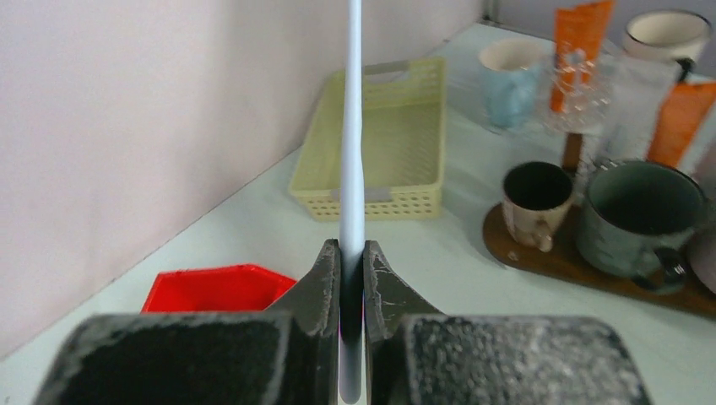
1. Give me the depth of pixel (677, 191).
Pixel (677, 191) is at a depth of 33.8 centimeters.
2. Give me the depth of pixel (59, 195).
Pixel (59, 195) is at a depth of 50.1 centimeters.
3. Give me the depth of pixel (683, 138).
Pixel (683, 138) is at a depth of 36.3 centimeters.
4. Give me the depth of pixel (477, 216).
Pixel (477, 216) is at a depth of 49.2 centimeters.
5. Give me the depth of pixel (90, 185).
Pixel (90, 185) is at a depth of 51.8 centimeters.
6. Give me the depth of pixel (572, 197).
Pixel (572, 197) is at a depth of 35.0 centimeters.
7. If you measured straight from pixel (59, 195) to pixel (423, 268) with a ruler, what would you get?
The distance from pixel (59, 195) to pixel (423, 268) is 51.1 centimeters.
